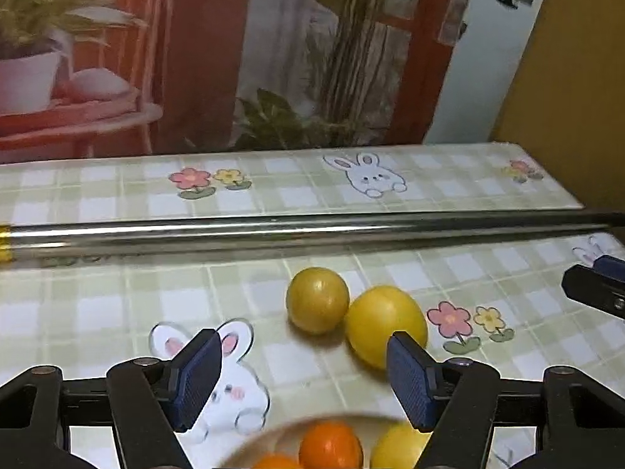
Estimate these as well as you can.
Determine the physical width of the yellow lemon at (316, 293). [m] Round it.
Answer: Around 0.04 metres, I'd say.
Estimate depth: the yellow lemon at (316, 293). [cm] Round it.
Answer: Its depth is about 32 centimetres.
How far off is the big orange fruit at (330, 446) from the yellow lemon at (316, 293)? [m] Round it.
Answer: Close to 0.11 metres.
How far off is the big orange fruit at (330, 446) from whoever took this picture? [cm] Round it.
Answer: 23 centimetres or so.
